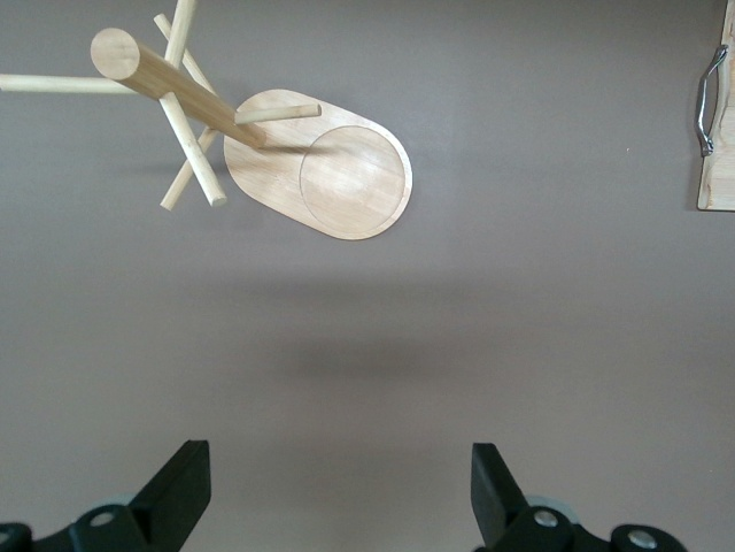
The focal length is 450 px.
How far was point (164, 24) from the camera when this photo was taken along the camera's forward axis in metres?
0.354

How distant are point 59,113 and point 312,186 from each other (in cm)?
29.6

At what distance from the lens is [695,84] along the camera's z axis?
1.624 ft

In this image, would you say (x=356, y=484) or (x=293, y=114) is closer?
(x=293, y=114)

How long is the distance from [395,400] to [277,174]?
0.307 meters

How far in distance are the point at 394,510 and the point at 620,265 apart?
42.0 cm

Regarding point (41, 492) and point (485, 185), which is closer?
point (485, 185)

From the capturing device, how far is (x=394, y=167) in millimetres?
500

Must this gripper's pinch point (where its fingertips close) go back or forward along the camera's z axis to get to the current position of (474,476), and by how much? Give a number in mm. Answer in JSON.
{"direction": "back", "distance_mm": 21}

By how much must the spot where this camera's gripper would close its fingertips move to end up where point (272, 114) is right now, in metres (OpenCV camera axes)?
(-0.071, -0.200, 0.203)

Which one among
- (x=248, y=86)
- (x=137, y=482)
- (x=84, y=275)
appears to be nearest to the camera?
(x=248, y=86)

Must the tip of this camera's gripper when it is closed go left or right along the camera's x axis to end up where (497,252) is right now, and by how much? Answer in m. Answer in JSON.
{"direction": "right", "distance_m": 0.160}

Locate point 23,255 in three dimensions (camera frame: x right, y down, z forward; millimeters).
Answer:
(-411, -30, 521)

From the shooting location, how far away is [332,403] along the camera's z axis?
55.5 centimetres

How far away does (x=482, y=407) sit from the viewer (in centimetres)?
55.8

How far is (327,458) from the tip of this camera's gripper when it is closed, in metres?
0.438

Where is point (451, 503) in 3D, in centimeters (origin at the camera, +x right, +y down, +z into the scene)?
(10.6, 29.1, 58.0)

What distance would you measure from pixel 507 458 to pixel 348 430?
20.7 centimetres

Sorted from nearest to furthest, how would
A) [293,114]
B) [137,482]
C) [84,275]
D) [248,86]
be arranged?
[293,114] < [248,86] < [84,275] < [137,482]

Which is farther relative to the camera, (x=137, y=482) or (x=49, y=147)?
(x=137, y=482)

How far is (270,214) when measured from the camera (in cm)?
51.6

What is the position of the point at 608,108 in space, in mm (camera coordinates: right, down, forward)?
(268, -194, 499)

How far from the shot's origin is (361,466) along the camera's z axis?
57.0 cm

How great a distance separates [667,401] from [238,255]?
56.4cm

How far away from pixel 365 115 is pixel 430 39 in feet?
0.351

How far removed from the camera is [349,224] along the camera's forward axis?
0.513m

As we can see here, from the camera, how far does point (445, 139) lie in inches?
19.80
